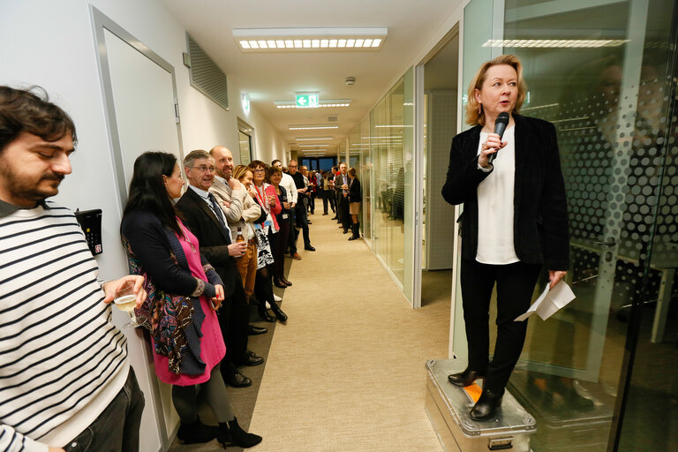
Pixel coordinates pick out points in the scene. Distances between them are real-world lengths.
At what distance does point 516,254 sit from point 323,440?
5.54 feet

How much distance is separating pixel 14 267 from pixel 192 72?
2.63 m

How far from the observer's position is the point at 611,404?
138 cm

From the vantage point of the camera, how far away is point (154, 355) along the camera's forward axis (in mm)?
1694

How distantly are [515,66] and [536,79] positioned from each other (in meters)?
0.42

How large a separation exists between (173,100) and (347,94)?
11.5 feet

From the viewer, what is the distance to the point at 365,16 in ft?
8.60

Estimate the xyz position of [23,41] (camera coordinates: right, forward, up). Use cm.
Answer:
(-119, 111, 69)

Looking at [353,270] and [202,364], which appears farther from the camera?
[353,270]

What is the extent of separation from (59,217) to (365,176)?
21.8ft

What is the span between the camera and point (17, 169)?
81 centimetres

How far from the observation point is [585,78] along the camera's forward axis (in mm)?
1400

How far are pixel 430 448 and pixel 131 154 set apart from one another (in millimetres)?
2595

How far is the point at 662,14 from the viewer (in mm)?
1105

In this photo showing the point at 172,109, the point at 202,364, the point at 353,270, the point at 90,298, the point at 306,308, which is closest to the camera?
the point at 90,298

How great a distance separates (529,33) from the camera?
1690mm

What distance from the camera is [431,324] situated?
3.41m

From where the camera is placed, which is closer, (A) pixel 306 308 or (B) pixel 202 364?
(B) pixel 202 364

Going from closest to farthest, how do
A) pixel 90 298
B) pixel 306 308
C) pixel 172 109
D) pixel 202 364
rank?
pixel 90 298 → pixel 202 364 → pixel 172 109 → pixel 306 308

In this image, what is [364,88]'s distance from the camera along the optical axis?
4.97m

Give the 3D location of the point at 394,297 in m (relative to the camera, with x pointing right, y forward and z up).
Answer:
(0.78, 4.18, -1.02)

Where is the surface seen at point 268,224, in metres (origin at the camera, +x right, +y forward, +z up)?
(-0.86, 3.63, 0.02)
